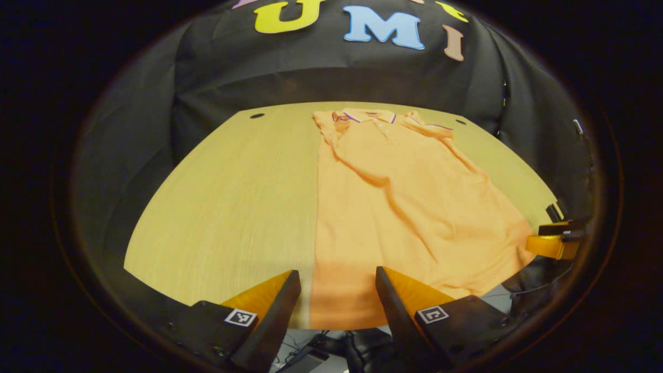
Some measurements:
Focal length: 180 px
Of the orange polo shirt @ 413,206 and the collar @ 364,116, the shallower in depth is the orange polo shirt.
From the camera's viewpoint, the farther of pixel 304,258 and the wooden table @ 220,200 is the wooden table @ 220,200.
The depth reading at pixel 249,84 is 652 mm.
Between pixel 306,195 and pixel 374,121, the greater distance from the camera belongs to pixel 374,121.
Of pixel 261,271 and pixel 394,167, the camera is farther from pixel 394,167.
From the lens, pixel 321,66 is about 610 mm away.
